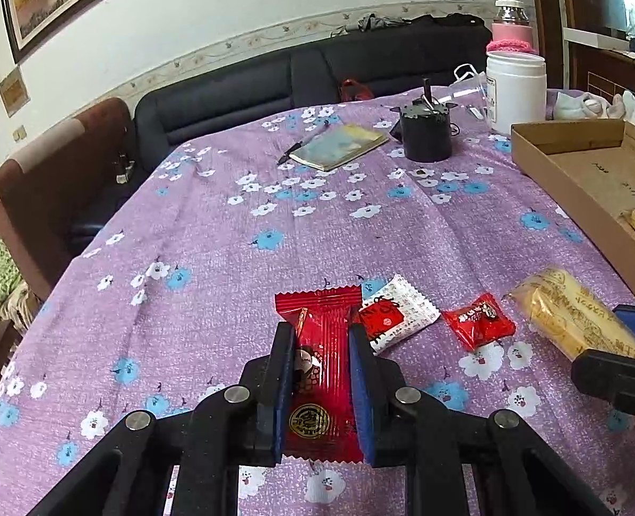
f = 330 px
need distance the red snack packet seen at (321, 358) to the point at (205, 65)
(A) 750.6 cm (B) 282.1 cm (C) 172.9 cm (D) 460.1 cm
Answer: C
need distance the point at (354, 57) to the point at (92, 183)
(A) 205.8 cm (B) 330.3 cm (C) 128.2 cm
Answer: C
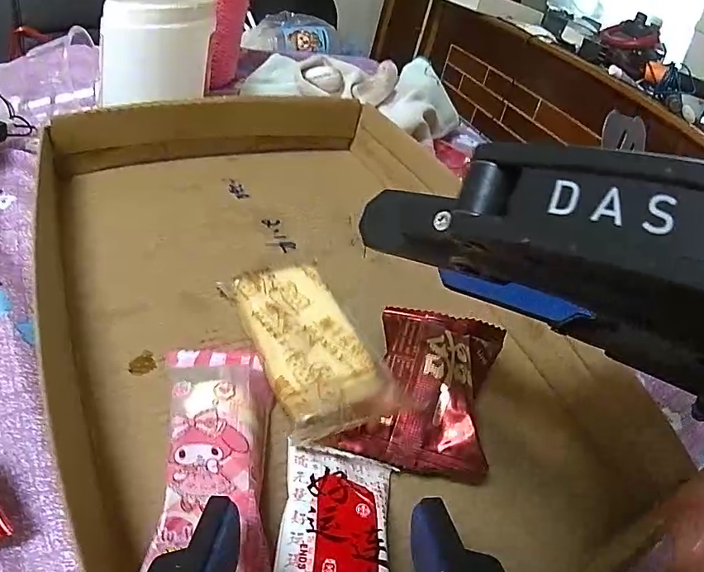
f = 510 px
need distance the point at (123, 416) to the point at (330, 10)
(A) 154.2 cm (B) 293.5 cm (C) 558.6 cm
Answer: A
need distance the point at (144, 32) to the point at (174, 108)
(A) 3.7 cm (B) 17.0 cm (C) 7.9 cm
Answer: C
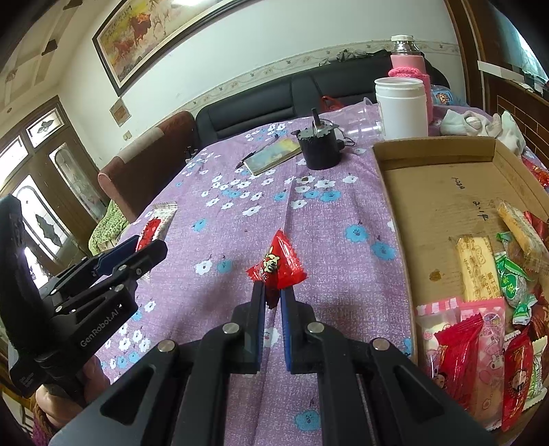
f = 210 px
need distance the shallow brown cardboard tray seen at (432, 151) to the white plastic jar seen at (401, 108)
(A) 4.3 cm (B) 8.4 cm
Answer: B
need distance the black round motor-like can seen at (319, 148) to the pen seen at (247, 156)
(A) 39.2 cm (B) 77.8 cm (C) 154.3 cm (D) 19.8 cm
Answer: D
